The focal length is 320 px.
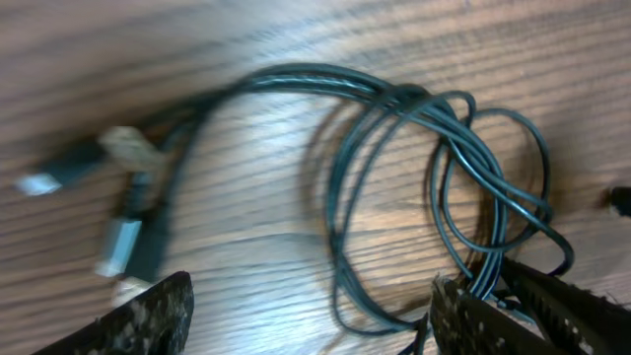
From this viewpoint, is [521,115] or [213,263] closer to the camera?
[213,263]

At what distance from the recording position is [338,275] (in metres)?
0.173

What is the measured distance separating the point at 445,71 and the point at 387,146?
0.050 metres

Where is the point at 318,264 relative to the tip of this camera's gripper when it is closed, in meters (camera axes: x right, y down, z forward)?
(0.002, 0.012, 0.076)

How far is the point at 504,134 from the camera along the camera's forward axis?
0.613 feet

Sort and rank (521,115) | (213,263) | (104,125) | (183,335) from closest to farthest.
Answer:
(183,335)
(104,125)
(213,263)
(521,115)

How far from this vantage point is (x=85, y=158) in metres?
0.126

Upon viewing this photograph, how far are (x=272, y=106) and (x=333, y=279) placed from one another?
97 mm

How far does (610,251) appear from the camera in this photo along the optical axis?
9.39 inches

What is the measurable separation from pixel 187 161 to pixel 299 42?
7.3cm

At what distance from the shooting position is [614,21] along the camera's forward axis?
19.1 centimetres

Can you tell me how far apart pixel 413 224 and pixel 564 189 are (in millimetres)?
114

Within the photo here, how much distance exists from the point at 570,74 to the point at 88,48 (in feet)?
0.824

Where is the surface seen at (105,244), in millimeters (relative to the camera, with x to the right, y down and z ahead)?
(-93, 29, 140)

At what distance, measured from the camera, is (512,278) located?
0.197m

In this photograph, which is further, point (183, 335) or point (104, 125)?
point (104, 125)

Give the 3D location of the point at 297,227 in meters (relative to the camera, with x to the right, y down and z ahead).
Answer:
(-0.010, 0.025, 0.163)

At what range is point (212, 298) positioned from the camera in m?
0.159

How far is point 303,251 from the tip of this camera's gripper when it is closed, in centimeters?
7.2

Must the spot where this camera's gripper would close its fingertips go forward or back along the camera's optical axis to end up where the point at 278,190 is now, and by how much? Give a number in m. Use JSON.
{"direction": "forward", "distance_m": 0.061}

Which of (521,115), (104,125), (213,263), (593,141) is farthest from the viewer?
(593,141)

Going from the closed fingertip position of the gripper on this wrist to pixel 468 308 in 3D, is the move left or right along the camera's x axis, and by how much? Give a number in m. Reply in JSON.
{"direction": "right", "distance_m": 0.038}

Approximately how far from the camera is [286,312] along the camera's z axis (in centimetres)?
17.2

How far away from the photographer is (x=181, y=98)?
0.136m

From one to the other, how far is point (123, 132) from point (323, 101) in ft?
0.288

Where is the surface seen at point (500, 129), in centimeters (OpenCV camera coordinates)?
(10.7, -2.8, 18.5)
